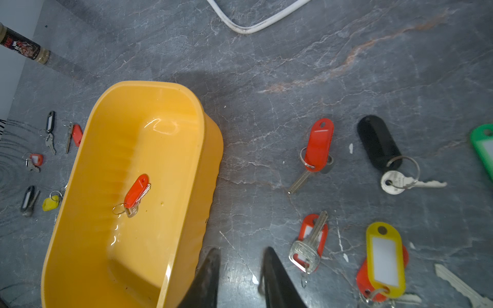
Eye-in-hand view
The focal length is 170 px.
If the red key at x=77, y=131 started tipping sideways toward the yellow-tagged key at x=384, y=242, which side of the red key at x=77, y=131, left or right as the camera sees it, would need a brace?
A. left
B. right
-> B.
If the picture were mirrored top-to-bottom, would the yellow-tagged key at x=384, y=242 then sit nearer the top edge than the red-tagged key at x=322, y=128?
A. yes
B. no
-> A.
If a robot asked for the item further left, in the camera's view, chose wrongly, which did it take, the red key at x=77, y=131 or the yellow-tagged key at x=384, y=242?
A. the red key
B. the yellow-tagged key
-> B.
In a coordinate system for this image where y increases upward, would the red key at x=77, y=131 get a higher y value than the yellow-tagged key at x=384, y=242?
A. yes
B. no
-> A.
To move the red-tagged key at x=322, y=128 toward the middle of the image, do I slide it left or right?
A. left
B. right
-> A.
